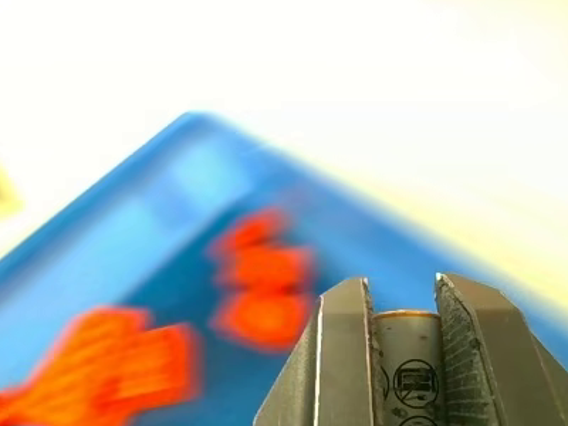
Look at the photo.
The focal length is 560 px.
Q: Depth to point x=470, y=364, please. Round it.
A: 7 cm
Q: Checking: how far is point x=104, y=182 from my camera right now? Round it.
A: 27 cm
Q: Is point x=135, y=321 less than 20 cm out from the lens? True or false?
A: False
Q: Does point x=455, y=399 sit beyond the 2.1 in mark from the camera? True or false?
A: True
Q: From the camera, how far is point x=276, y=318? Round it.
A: 24 cm
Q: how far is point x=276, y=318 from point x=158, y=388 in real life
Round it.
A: 6 cm
